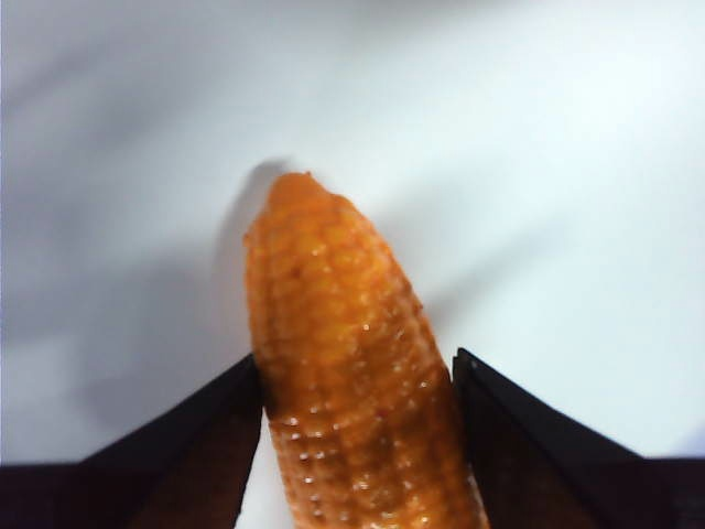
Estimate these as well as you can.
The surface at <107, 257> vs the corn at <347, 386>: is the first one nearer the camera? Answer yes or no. No
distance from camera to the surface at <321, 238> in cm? About 11.6 cm
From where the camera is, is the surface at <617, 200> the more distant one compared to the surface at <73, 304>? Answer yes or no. Yes
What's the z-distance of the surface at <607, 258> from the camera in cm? About 17.5 cm
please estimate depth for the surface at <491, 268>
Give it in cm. About 16.4 cm
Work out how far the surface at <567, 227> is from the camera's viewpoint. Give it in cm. About 16.8 cm
